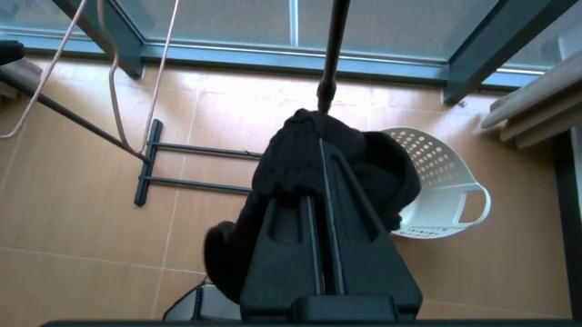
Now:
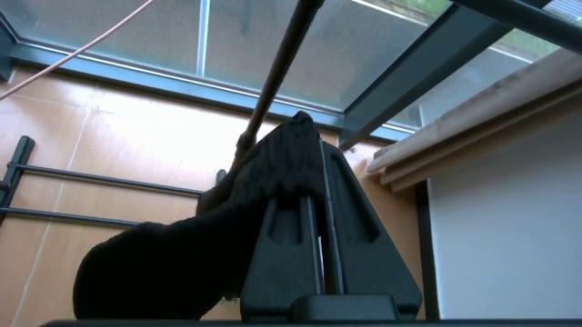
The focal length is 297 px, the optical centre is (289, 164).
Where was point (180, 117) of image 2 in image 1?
[274, 89]
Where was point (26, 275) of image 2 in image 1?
[167, 229]
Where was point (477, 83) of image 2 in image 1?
out of view
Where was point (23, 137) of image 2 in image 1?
[154, 120]
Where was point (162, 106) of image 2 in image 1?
[257, 81]
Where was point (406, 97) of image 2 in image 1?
[533, 25]
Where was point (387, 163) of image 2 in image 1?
[507, 115]
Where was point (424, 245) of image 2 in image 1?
[565, 213]
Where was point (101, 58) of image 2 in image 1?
[204, 45]
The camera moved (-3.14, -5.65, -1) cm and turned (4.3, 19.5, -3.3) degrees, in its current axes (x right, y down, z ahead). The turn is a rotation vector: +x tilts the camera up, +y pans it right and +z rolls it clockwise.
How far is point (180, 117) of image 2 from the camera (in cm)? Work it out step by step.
Same point in image 1: (274, 89)
Lens distortion: small
With the camera's turn undone = (274, 89) rotated by (-4.3, -19.5, 3.3) degrees = (172, 104)
Parallax in y = 104 - 117 = -13 px
Pixels from centre = 104 - 164 = -60 px
Depth = (focal length * move down - pixels from centre * move ahead) / parallax = (297 * (-5.65) - (-60) * (-1)) / (-13) = (-1678.05 - 60) / (-13) = -1738.05 / (-13) = 133.7 cm
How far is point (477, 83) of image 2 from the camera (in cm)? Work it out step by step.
Same point in image 1: out of view, so can't triangulate
Estimated depth: about 120.0 cm
